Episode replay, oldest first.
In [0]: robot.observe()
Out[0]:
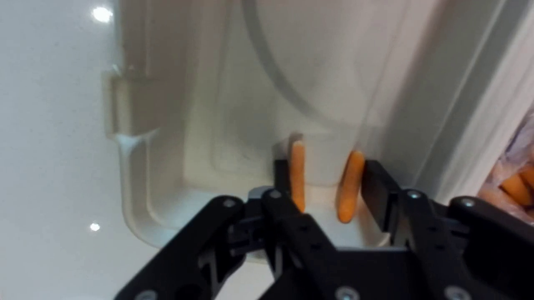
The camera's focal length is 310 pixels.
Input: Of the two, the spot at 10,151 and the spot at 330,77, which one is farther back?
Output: the spot at 10,151
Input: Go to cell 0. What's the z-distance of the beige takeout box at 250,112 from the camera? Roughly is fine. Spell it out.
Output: six inches
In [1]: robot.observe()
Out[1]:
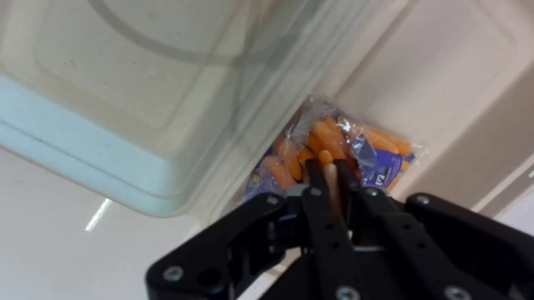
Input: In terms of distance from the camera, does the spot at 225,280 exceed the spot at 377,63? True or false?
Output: false
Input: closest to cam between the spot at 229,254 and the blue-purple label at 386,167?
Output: the spot at 229,254
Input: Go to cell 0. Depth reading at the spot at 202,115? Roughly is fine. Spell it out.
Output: six inches
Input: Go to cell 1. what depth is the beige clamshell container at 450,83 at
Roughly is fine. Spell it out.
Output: eight inches
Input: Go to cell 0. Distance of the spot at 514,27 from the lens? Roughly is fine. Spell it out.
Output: four inches
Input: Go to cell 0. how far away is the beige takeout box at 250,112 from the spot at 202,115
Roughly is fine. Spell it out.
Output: one inch
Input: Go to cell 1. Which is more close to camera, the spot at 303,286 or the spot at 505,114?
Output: the spot at 303,286
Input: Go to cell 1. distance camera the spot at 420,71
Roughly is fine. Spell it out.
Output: seven inches
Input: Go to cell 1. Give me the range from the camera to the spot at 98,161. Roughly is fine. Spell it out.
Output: seven inches
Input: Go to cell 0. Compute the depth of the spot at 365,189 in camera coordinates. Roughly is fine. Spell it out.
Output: six inches
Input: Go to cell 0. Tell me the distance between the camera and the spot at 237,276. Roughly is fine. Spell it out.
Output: eight inches
